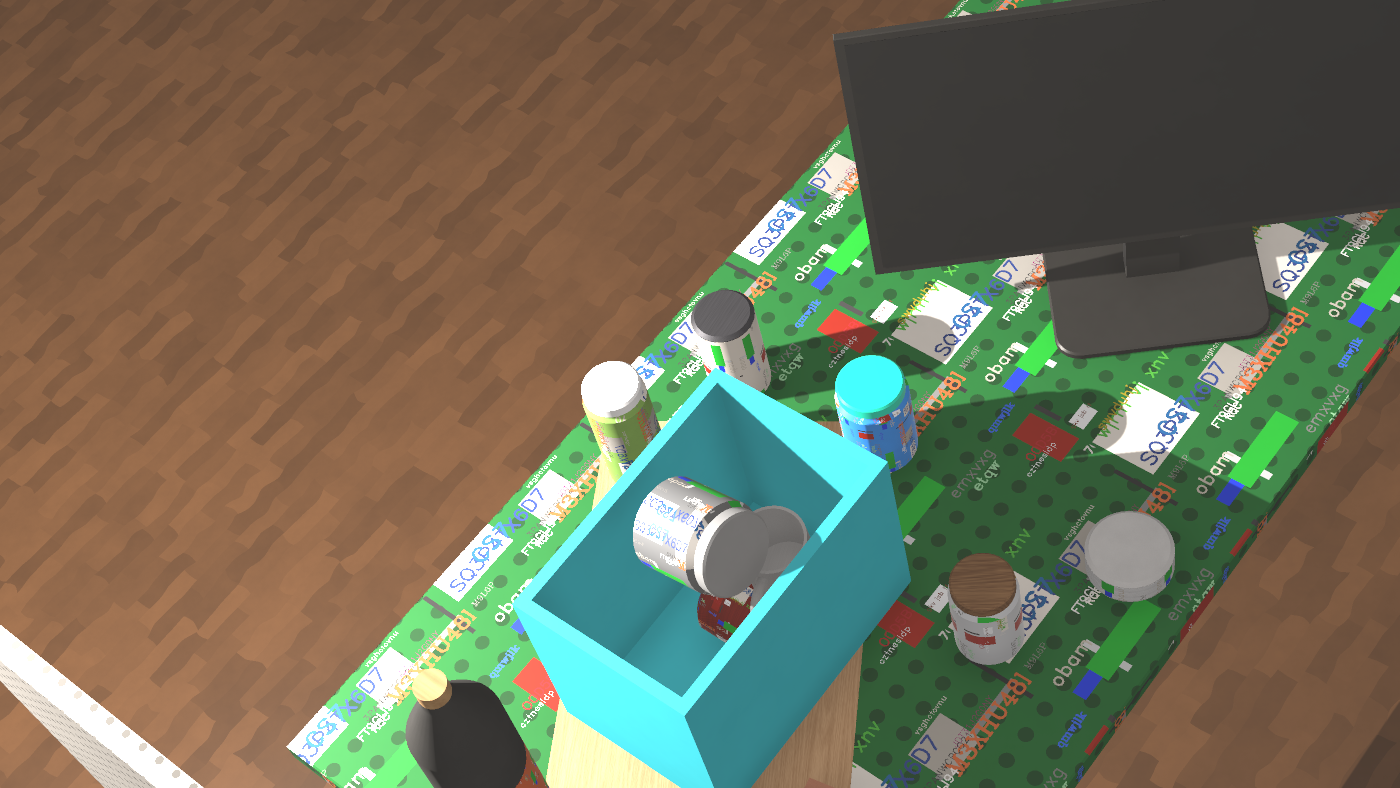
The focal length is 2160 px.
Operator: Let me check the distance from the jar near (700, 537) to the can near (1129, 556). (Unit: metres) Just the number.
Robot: 0.4
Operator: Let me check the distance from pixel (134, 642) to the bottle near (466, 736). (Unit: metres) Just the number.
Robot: 1.7
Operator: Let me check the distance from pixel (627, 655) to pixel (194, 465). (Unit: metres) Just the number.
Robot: 1.6
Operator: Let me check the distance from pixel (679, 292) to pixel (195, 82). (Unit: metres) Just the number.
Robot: 1.1
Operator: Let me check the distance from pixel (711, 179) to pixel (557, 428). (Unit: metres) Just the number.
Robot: 0.5
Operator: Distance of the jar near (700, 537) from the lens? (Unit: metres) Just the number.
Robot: 1.9
